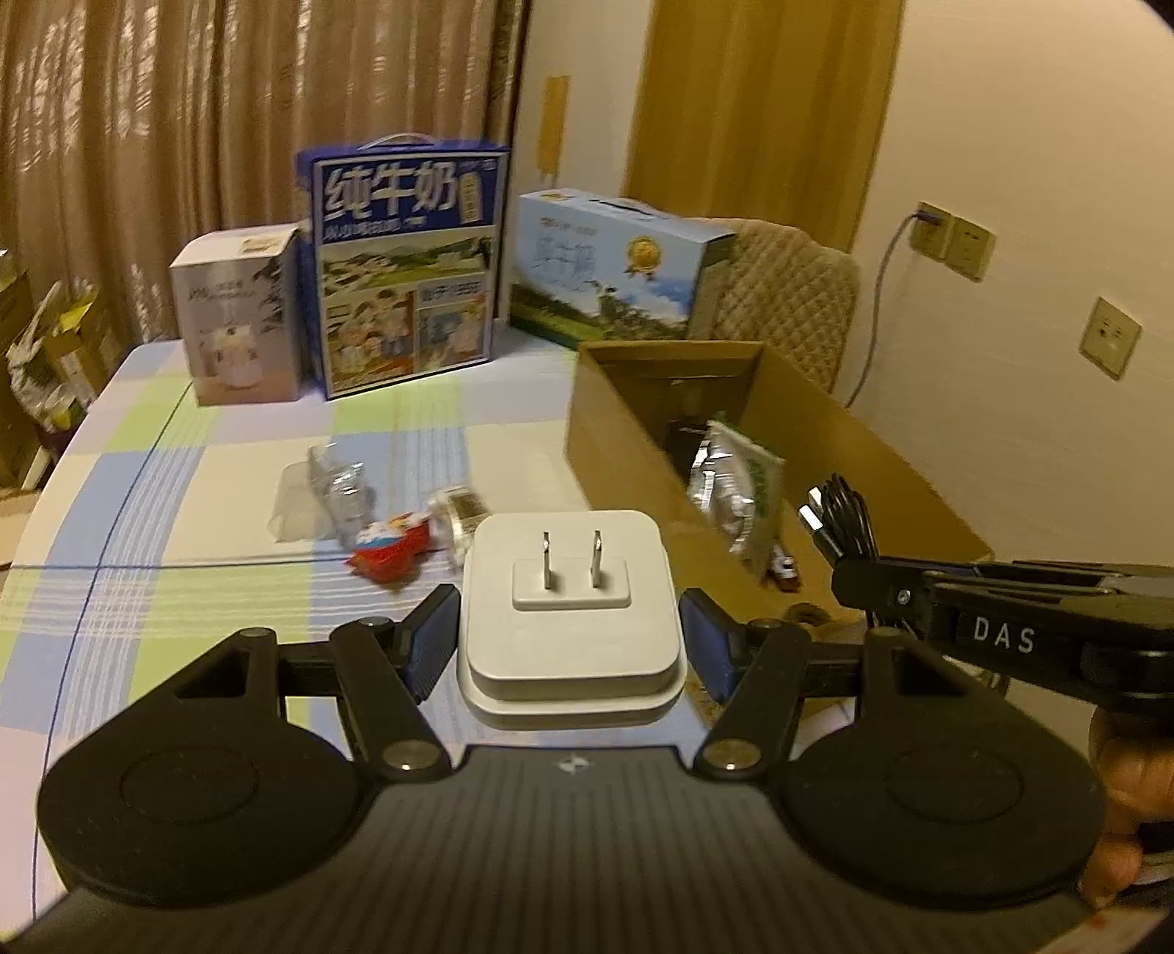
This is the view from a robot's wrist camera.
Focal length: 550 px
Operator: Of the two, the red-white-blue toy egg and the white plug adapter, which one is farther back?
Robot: the red-white-blue toy egg
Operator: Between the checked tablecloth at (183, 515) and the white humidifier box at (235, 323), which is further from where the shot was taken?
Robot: the white humidifier box
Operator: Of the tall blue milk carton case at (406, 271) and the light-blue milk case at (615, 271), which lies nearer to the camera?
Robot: the tall blue milk carton case
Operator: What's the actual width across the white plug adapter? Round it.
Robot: approximately 2 inches
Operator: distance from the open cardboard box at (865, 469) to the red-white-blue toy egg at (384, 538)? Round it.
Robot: approximately 16 inches
